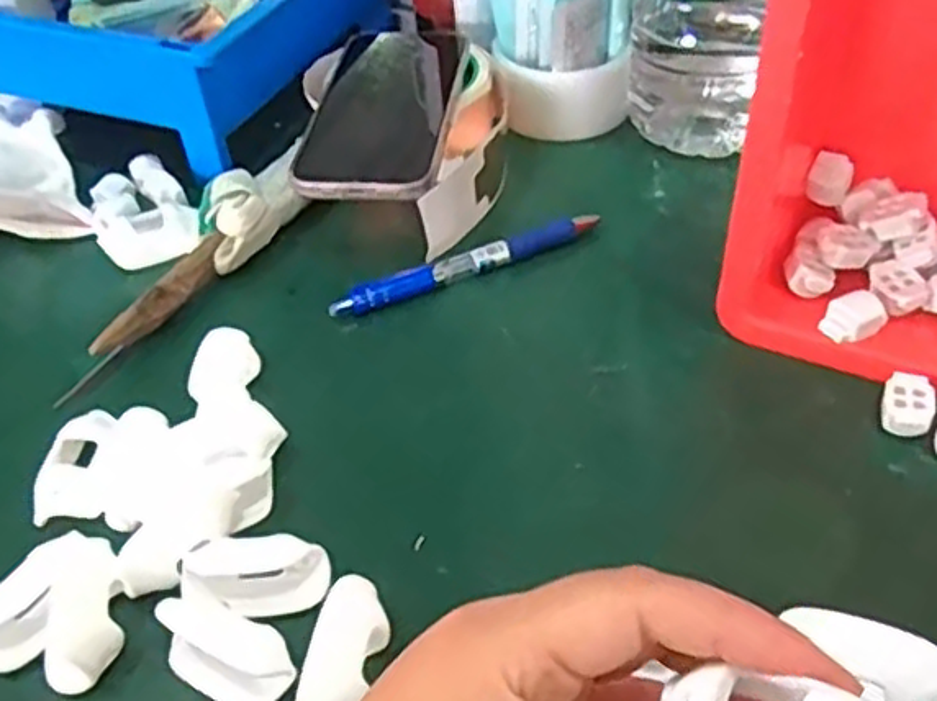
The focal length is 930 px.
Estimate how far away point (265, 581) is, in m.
0.326
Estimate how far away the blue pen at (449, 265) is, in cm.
46.4
